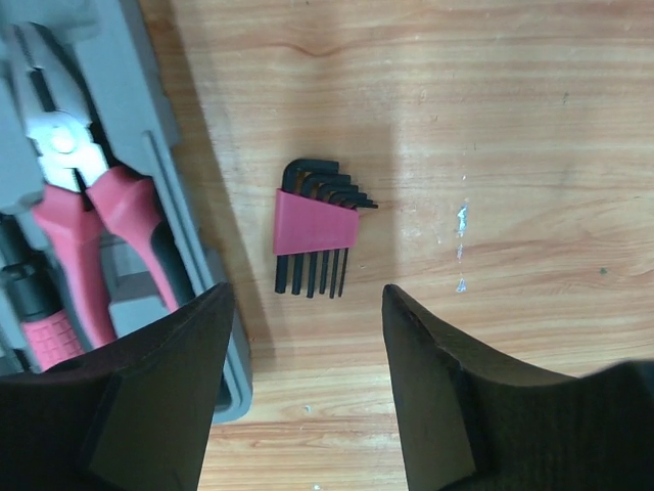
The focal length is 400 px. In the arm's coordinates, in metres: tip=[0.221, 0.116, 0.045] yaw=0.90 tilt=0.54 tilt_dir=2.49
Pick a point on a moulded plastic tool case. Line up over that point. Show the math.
Moulded plastic tool case: pixel (103, 33)
Going straight down, the gripper lands at: (310, 264)
Offset right in the image ≈ -0.066 m
Offset up in the image ≈ 0.090 m
Image right, in the arm's axes = (cos(yaw), sin(yaw)) = (cos(0.90), sin(0.90)) = (0.622, 0.783)
Image up, in the arm's axes = (-sin(yaw), cos(yaw)) = (-0.783, 0.622)
Move = offset right × image right + offset up × image up = -0.066 × (0.622, 0.783) + 0.090 × (-0.783, 0.622) = (-0.112, 0.004) m
Target = tip + move = (0.221, 0.116) + (-0.112, 0.004) = (0.109, 0.120) m
Distance to move = √((-0.112)² + 0.004²) = 0.112 m
Lined up before the move (within 0.02 m)? 0.112 ≥ 0.02, so no
